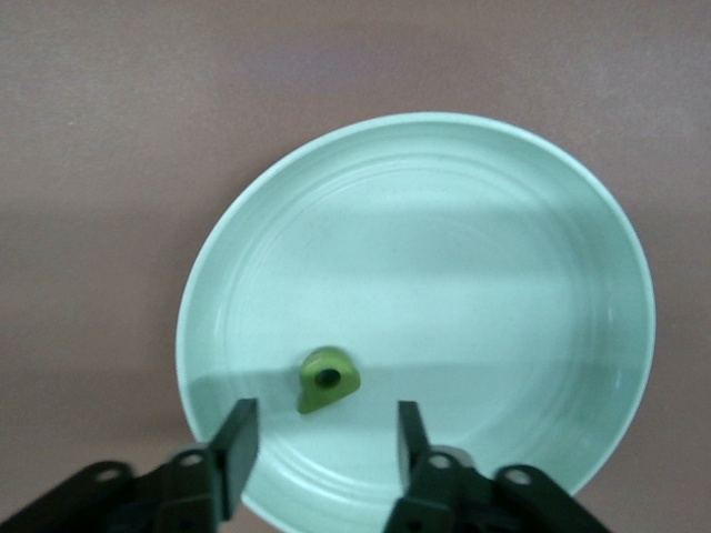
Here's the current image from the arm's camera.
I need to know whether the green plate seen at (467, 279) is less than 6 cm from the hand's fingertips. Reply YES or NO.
NO.
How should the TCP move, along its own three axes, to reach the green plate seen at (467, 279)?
Right 6.0 cm; up 5.1 cm; forward 3.5 cm.
